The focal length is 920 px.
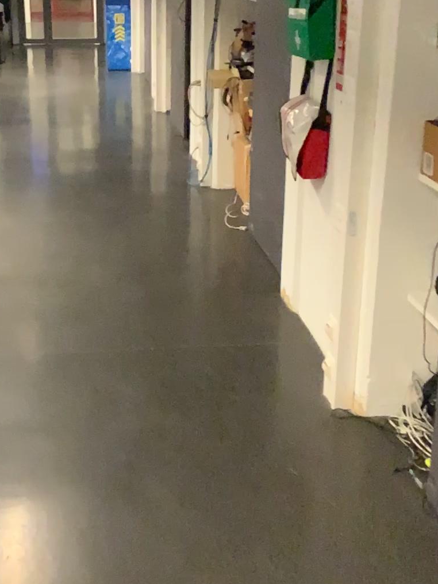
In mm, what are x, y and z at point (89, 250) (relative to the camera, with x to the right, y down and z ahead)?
(-681, -222, 4797)

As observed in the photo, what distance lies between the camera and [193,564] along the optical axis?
2.39 metres

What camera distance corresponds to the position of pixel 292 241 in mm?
4012

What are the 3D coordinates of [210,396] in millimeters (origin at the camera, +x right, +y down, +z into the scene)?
(-31, 373, 3289)

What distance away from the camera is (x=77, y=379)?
3380 millimetres

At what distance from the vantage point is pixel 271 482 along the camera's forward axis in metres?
2.77

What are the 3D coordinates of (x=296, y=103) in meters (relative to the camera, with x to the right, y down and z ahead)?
(0.31, -0.75, 3.64)

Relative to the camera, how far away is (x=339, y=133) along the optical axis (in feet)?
10.1

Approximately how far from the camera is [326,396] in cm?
330

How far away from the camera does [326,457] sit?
9.60 ft

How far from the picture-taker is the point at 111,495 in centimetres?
267

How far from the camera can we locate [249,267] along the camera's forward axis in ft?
15.2
